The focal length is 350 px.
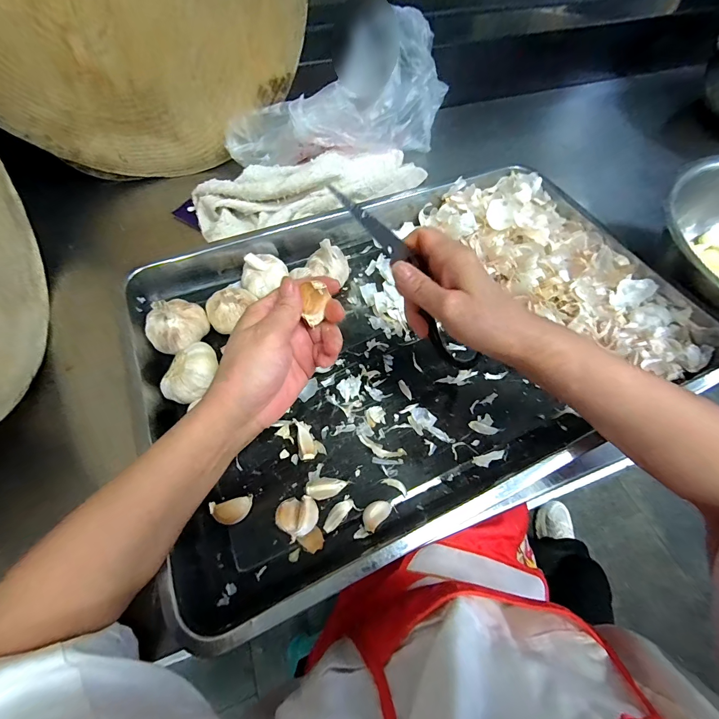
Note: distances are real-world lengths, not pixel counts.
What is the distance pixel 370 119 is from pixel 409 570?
23.17 inches

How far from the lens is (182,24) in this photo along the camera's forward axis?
1.353 feet

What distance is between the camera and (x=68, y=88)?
421 millimetres

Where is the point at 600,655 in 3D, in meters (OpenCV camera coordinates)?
(0.158, 0.195, 0.229)

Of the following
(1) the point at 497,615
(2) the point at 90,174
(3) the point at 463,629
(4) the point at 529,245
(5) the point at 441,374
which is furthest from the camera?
(2) the point at 90,174

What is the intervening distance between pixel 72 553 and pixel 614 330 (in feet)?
1.712

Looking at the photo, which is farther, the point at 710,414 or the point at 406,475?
the point at 406,475

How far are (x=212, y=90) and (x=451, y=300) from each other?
0.478 meters

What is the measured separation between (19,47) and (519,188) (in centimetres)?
61.2

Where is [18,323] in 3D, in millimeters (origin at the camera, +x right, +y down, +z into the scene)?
(-358, -38, 365)

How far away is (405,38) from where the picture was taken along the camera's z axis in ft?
1.487

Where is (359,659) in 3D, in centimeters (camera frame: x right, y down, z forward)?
(0.0, 20.2, 23.4)

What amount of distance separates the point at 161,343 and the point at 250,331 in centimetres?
18.5

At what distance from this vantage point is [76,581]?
211 mm

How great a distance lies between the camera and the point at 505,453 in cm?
34.8

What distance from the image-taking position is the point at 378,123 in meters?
0.475

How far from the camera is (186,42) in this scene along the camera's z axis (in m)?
0.427

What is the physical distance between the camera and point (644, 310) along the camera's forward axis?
1.301 feet

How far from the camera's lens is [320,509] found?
0.321 meters

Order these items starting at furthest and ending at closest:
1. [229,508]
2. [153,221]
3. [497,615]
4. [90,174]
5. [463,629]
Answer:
[153,221] → [90,174] → [229,508] → [497,615] → [463,629]

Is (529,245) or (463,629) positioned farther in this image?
(529,245)

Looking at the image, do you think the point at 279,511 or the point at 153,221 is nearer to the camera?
the point at 279,511

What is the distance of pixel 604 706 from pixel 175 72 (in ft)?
2.332
